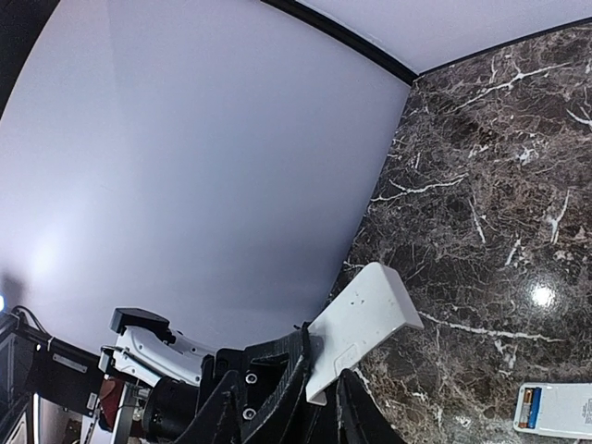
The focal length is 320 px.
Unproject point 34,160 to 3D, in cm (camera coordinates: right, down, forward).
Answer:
(-59.0, -14.5, 56.8)

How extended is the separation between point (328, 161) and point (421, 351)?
1.588 feet

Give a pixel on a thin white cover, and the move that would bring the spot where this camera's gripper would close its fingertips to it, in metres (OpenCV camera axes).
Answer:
[365,324], offset (0.027, -0.017, 0.010)

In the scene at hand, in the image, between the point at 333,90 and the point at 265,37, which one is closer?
the point at 265,37

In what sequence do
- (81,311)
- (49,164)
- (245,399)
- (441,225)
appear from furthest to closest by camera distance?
(81,311), (49,164), (441,225), (245,399)

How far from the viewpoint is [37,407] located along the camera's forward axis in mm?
3379

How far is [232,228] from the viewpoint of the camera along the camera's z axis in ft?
2.329

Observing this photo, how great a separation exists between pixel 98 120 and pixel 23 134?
20.8cm

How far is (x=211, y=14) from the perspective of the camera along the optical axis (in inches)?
24.87

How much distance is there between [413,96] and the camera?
2.324 feet

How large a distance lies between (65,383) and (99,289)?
1.222ft

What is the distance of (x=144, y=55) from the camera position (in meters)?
0.606

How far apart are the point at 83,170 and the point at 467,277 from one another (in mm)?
770

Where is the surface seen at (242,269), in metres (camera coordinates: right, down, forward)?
(-0.103, 0.109, 0.727)

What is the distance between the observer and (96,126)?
60.1 centimetres

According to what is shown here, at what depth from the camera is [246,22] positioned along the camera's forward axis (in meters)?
0.657

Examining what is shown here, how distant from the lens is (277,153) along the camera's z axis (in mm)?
715

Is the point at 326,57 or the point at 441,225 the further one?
the point at 326,57
